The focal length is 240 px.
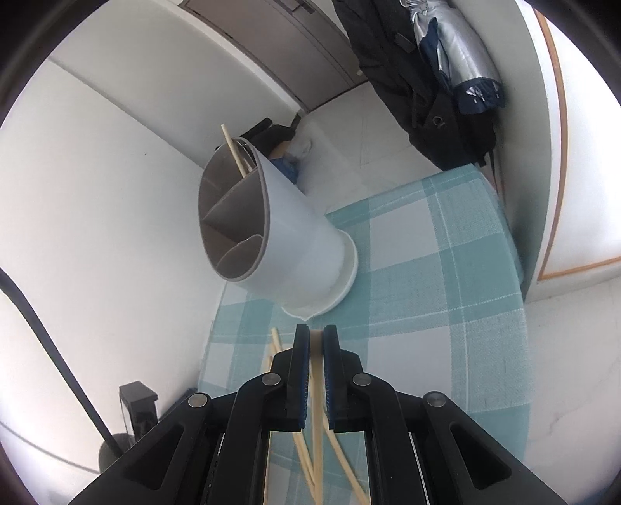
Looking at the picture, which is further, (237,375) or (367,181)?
(367,181)

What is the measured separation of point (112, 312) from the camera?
0.728 m

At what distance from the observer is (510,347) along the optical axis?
12.2 centimetres

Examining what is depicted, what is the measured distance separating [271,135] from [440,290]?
139.0 cm

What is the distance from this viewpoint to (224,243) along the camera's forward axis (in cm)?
24.4

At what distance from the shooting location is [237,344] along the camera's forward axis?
327 millimetres

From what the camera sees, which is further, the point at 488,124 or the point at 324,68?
the point at 324,68

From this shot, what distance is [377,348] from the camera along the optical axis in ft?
0.643

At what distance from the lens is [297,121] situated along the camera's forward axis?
210.7 cm

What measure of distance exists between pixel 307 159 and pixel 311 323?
147.0 cm

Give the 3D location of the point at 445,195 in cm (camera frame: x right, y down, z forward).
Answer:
(13.6, -7.9, 21.9)

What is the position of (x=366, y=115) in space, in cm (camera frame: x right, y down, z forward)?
(33.2, -101.6, 132.3)

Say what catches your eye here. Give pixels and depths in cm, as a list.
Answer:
- dark jacket [427,89]: 24.2 cm
- holder [271,241]: 17.8 cm

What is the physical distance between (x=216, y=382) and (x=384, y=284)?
0.285 m

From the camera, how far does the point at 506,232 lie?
16.3cm

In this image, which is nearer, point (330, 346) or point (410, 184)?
point (330, 346)

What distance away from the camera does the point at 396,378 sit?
171mm

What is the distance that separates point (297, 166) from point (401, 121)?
49.50 inches
